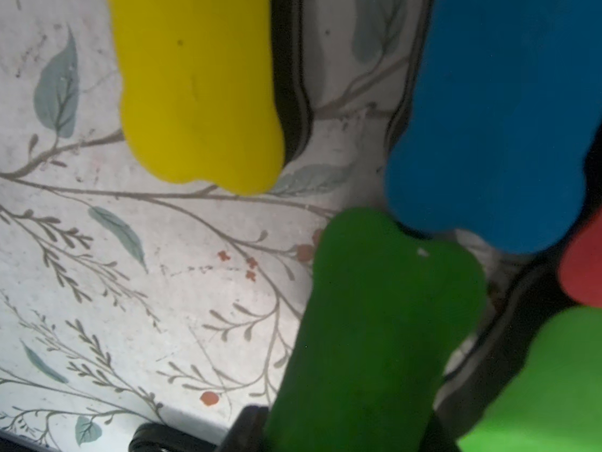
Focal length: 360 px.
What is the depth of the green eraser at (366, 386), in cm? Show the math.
Physical size ~ 3.3 cm
Edge pixels: (289, 360), (431, 409)
Size in pixels = sqrt((431 - 289)**2 + (409 - 360)**2) = 150 px
Distance = focal length * physical size / size in pixels = 360 * 3.3 / 150 = 7.9 cm
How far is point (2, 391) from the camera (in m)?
0.196
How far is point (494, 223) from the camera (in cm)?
7.0
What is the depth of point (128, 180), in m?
0.112
